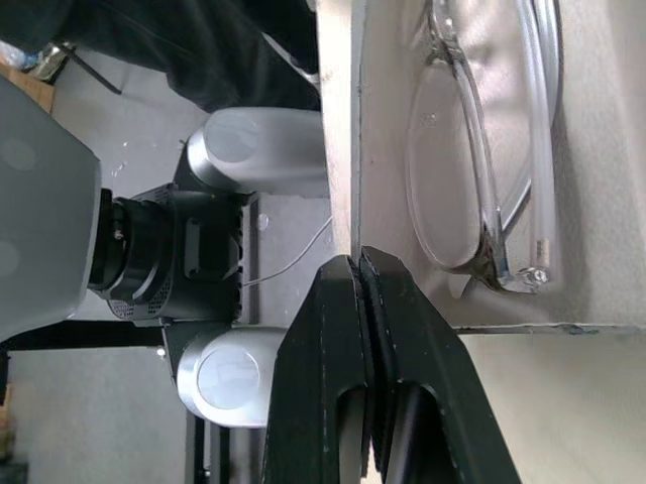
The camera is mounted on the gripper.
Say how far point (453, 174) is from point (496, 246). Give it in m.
0.029 metres
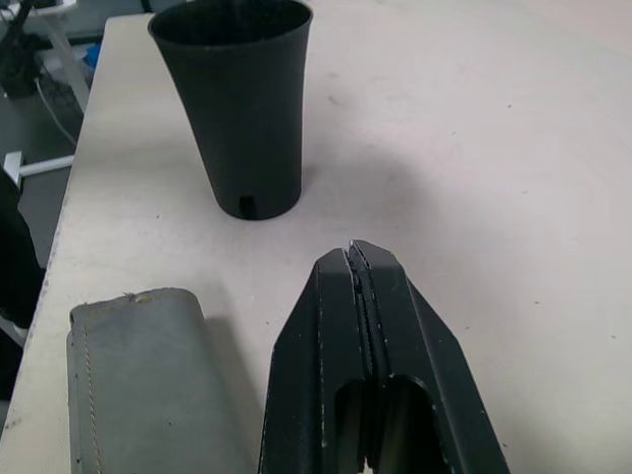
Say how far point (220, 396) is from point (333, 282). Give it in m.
0.106 metres
